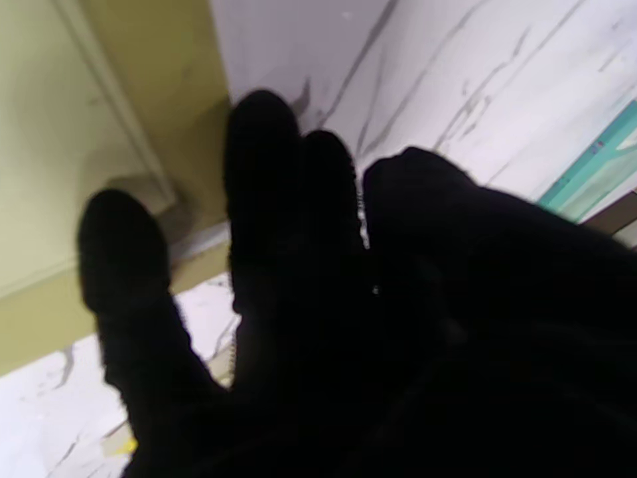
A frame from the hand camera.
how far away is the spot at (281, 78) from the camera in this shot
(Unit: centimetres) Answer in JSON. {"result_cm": 8.9}
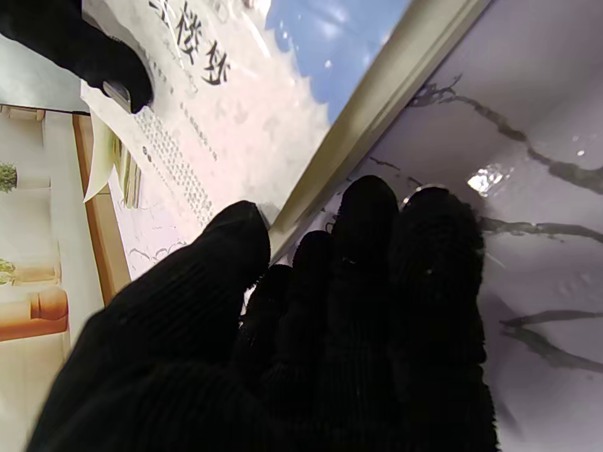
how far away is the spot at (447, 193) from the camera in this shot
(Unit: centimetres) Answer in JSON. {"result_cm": 8.0}
